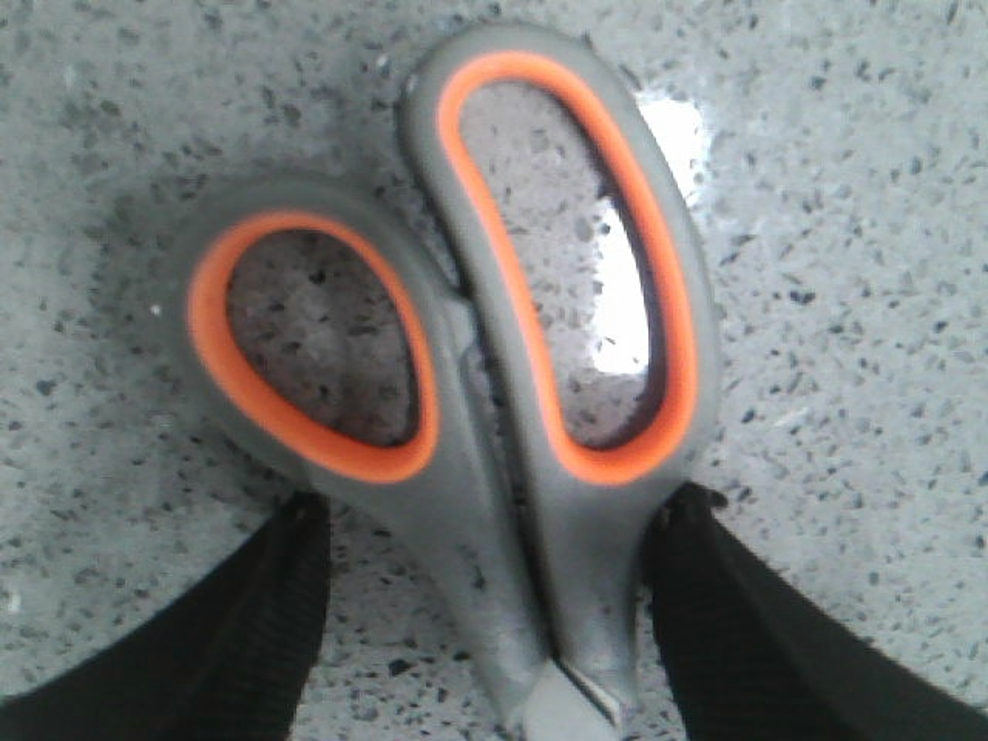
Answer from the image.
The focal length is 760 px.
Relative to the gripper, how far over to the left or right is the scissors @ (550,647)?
Looks like 0.9 cm to the right.
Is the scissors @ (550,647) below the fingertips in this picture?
Yes.
